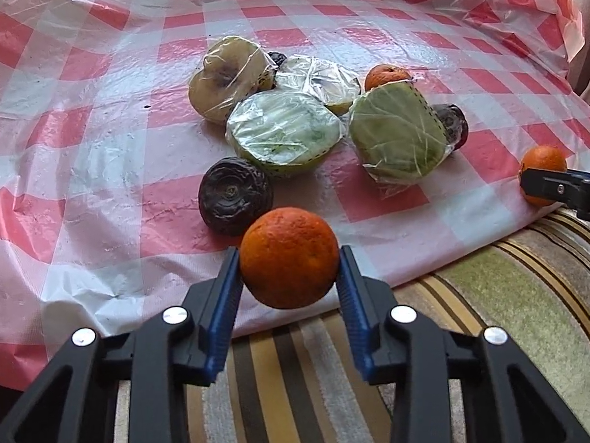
(1) Which fits the blank to make this true, farther from or closer to: 'the orange at (287, 254) is ___ the camera than the dark ridged round fruit at (234, 191)'?
Solution: Closer to
(2) A rangefinder aimed at the dark ridged round fruit at (234, 191) accidentally measured the orange at (287, 254) instead. Is the resulting reading for the dark ridged round fruit at (234, 191) too low or too high?
Solution: Too low
